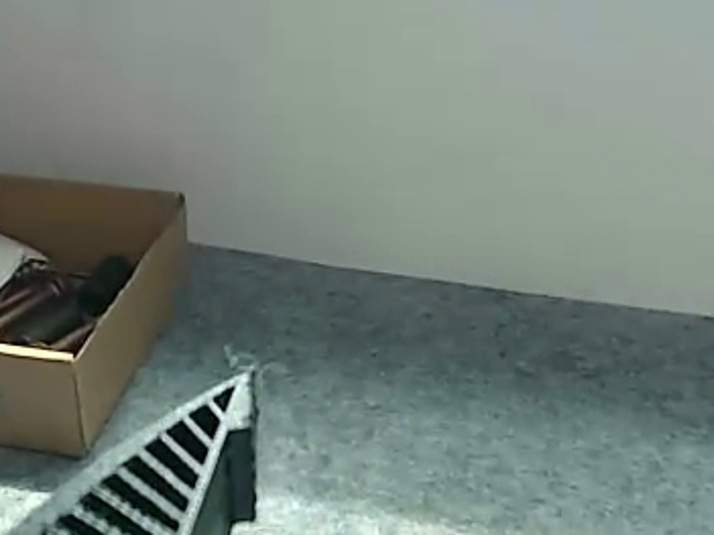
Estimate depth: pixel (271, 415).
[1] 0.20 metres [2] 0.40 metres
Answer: 2
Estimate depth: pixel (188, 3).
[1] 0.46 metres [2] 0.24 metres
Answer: 1
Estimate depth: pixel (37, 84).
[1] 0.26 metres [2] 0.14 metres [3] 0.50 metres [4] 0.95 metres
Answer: 3
